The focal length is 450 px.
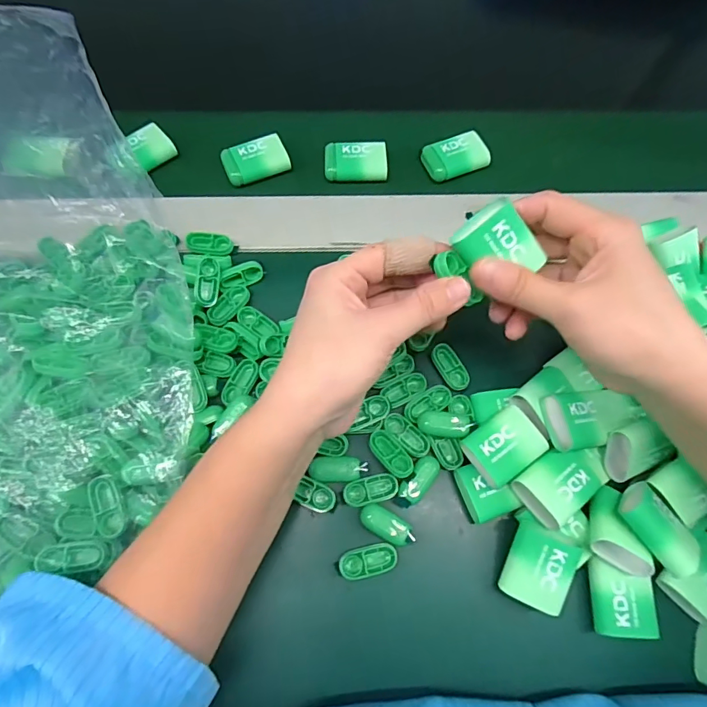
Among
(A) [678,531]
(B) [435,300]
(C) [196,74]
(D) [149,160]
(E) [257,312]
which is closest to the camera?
(B) [435,300]

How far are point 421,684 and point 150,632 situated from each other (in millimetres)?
166

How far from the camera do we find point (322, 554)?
292mm

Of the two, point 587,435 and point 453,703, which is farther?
point 587,435

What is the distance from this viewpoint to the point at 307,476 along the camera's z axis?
278mm

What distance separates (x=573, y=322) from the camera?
216 millimetres

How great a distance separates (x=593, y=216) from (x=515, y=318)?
0.06 m

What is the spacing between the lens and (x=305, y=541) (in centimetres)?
29.3

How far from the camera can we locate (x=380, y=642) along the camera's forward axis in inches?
10.82

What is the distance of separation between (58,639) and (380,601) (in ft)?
0.58

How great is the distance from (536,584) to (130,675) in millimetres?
206

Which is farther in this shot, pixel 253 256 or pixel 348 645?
pixel 253 256

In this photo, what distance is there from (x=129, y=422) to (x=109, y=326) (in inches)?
2.87

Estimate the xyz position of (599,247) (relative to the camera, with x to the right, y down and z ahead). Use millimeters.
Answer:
(121, -52, 219)

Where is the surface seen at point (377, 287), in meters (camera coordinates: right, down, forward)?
(0.014, -0.040, 0.266)

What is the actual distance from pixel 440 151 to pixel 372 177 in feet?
0.20

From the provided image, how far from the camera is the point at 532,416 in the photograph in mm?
275

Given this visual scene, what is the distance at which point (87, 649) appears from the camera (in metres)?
0.18

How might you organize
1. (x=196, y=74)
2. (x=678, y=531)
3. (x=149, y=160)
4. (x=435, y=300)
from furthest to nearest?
1. (x=196, y=74)
2. (x=149, y=160)
3. (x=678, y=531)
4. (x=435, y=300)

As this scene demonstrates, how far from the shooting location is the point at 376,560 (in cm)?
26.6

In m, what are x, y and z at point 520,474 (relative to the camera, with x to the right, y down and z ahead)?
(0.099, 0.072, 0.265)

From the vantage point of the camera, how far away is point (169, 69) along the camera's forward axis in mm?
451

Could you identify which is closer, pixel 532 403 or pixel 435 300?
pixel 435 300
